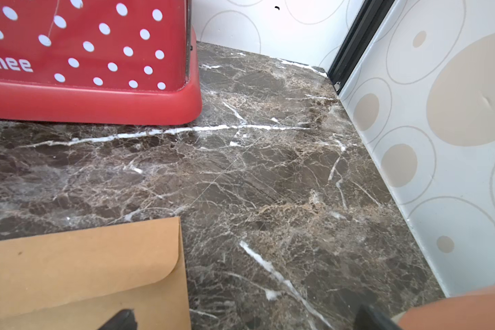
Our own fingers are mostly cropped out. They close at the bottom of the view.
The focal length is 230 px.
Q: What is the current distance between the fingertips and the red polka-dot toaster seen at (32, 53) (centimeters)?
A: ~20.2 cm.
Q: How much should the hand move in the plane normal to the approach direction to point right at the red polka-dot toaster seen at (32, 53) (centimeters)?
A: 14.3 cm left / 9.5 cm up.
